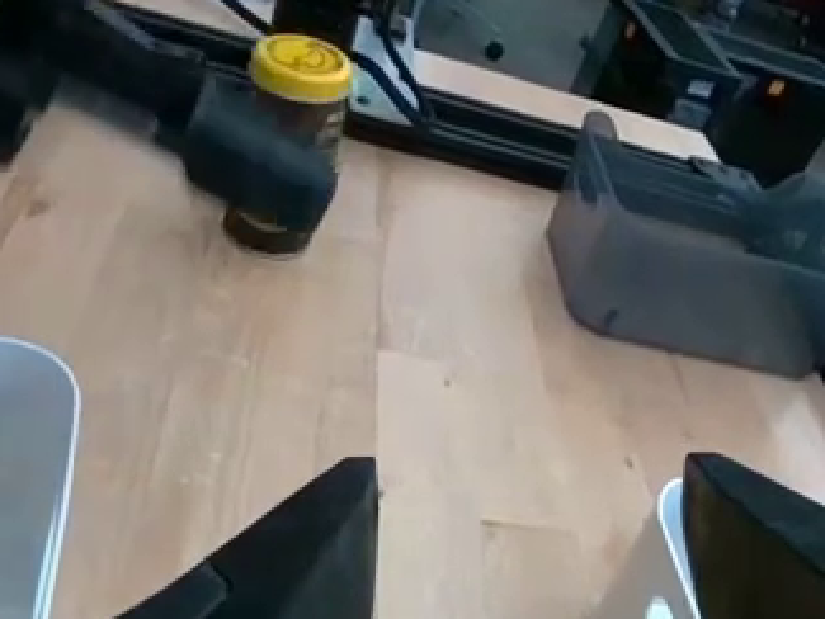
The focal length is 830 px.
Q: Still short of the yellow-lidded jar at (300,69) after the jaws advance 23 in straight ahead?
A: No.
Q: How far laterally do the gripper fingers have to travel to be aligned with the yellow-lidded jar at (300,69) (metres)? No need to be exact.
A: About 0.08 m to the left.
